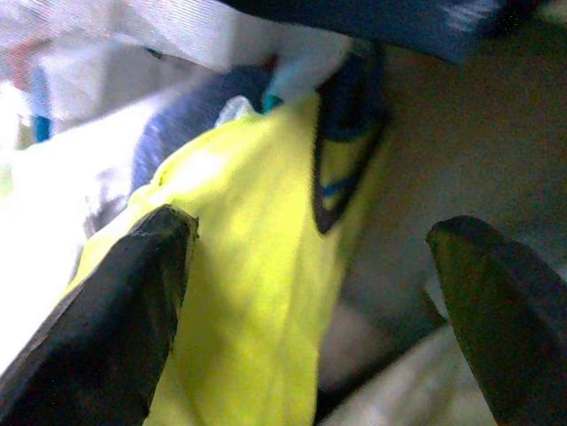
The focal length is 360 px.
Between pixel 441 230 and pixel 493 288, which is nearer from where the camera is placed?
pixel 493 288

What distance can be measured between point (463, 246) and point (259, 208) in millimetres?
79

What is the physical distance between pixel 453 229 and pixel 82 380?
0.273 ft

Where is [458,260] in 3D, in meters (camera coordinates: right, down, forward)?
(0.041, 0.012, 0.085)

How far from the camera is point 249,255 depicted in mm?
143

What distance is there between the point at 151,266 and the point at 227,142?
0.069 metres

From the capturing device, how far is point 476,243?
3.05 inches

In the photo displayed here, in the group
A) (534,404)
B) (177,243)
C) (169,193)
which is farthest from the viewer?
(169,193)

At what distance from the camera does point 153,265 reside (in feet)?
0.229

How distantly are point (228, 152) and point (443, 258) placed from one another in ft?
0.250

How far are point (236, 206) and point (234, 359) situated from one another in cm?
5.4

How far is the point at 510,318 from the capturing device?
0.066 meters

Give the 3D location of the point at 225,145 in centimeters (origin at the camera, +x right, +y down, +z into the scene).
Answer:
(-2.0, -2.2, 12.6)

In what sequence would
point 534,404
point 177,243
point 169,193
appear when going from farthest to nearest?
point 169,193, point 177,243, point 534,404

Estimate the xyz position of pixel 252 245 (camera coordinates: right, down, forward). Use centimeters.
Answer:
(-1.3, 1.5, 14.5)

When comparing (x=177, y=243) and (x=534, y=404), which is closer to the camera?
(x=534, y=404)

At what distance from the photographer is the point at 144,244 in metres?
0.071

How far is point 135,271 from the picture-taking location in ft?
0.214

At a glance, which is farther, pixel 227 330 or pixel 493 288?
pixel 227 330

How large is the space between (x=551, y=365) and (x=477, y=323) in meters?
0.020

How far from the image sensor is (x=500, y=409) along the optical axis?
7.0 cm

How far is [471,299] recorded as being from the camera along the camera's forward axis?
80 mm

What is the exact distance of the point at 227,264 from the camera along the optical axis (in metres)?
0.127
